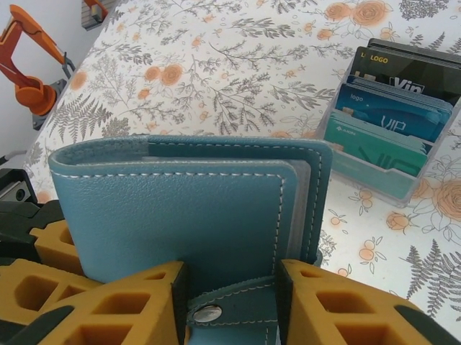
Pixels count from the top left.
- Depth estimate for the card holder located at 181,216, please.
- The depth is 7.8 cm.
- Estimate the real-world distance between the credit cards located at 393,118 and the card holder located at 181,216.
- ~25.3 cm
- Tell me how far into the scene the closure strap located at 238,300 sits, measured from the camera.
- The closure strap located at 238,300 sits about 9.3 cm away.
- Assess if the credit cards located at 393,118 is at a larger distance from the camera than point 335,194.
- no
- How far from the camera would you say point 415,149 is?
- 24.6 cm or so.
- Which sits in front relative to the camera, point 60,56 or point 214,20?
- That's point 214,20.
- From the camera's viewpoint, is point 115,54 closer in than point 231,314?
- no
